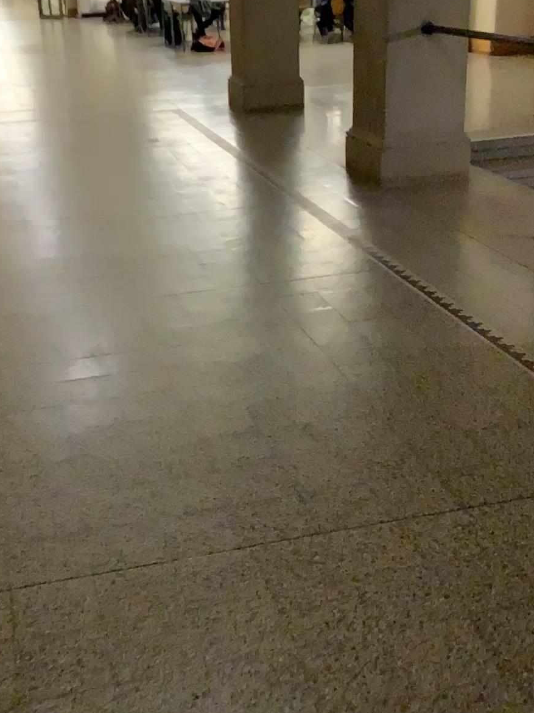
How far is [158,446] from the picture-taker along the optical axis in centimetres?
299

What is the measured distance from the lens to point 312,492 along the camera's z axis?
8.95 ft

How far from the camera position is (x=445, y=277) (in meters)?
4.38

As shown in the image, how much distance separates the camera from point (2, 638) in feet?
7.13

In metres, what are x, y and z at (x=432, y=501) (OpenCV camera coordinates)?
(0.45, 0.39, 2.67)

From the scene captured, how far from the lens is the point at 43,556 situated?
248 cm

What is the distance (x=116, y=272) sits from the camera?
4606 mm

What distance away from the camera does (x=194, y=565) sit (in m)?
2.42

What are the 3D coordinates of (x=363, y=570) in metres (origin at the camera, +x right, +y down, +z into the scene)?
(0.23, 0.52, 2.39)

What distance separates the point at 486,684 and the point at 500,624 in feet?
0.65

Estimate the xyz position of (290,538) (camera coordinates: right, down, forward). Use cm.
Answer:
(6, 47, 253)

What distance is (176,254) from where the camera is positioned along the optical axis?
192 inches

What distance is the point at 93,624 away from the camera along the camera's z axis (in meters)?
2.22
